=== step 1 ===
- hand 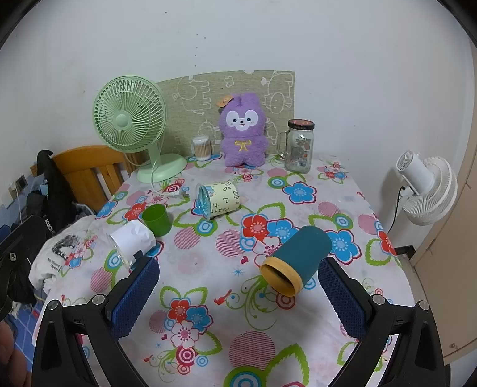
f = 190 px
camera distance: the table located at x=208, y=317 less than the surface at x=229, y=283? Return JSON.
{"result": true}
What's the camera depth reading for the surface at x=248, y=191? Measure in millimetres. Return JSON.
{"result_mm": 460}
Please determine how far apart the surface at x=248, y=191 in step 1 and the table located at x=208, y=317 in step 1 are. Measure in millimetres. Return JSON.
{"result_mm": 305}
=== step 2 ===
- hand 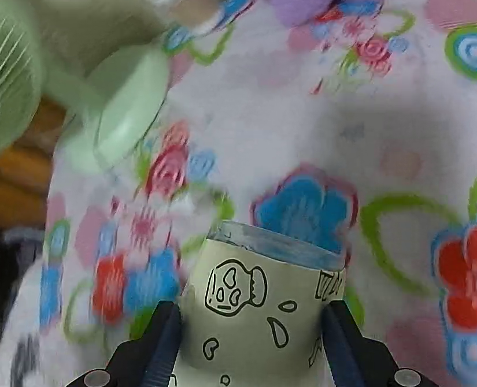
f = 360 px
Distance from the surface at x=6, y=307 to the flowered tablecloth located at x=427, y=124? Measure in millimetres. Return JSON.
{"result_mm": 950}
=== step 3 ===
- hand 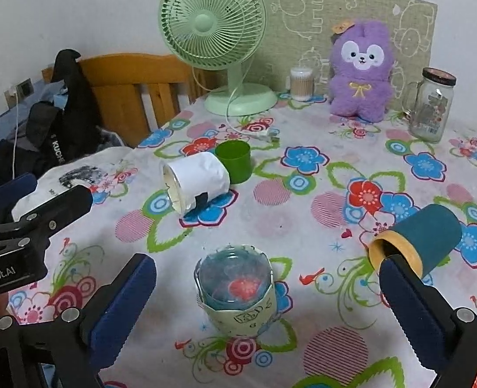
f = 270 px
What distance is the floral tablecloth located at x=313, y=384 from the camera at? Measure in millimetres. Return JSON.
{"result_mm": 183}
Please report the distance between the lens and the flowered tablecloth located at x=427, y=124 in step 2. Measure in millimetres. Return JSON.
{"result_mm": 213}
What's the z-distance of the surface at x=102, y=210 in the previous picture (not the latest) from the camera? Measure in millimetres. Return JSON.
{"result_mm": 349}
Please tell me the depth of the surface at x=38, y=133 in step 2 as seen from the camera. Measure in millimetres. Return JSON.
{"result_mm": 492}
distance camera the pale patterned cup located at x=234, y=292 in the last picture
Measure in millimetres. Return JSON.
{"result_mm": 194}
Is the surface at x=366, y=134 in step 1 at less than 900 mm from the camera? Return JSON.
{"result": true}
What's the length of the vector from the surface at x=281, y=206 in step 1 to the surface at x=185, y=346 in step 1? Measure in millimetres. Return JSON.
{"result_mm": 325}
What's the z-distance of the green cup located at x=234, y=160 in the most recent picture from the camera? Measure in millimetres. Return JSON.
{"result_mm": 372}
